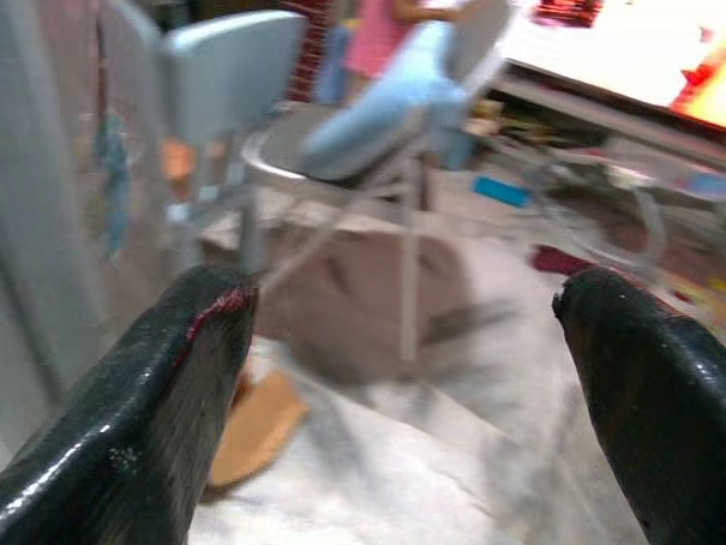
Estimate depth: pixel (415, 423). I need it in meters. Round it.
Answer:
Somewhere near 1.02 m.
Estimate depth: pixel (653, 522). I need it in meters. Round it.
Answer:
Somewhere near 0.07 m.
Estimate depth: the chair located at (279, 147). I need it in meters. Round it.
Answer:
Somewhere near 0.97 m.
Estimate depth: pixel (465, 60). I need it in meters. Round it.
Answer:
Somewhere near 0.86 m.
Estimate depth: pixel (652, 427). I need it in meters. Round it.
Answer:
Somewhere near 0.07 m.
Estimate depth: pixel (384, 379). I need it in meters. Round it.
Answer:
Somewhere near 1.09 m.
